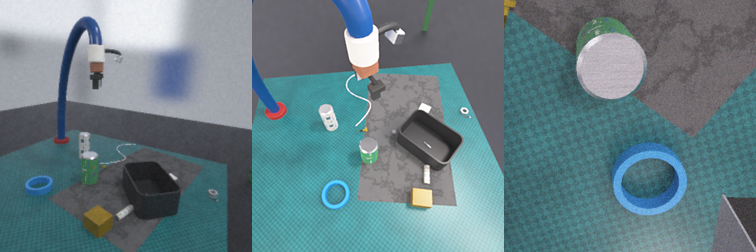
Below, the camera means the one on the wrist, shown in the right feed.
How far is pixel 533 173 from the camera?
530 mm

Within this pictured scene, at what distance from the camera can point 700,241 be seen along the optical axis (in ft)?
1.988

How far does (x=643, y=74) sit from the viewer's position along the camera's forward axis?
369 mm

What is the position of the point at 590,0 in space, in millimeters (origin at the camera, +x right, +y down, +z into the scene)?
(-45, -147, 452)

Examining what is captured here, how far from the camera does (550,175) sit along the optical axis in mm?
534

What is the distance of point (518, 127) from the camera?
502mm

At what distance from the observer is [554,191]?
21.44 inches

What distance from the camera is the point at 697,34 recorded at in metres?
0.484

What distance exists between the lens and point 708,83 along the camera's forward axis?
51.1 cm

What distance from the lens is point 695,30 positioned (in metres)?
0.483
